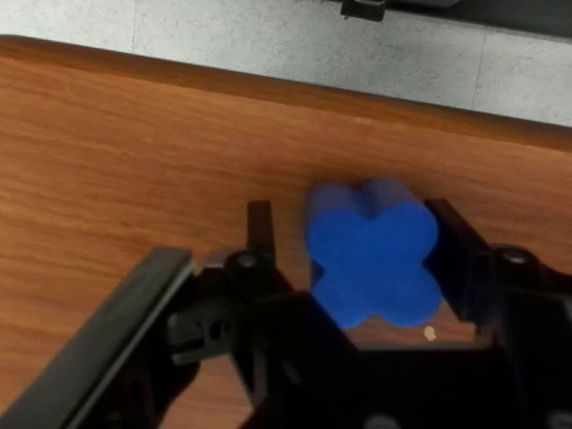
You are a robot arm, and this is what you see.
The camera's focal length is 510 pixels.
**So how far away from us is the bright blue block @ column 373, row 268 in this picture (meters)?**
Maybe 0.149 m.

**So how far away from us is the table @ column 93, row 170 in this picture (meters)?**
Maybe 0.189 m.

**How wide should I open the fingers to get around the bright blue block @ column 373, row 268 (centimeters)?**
About 3.6 cm across.

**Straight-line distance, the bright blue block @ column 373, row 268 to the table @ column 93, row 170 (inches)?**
Estimated: 4.2 in.

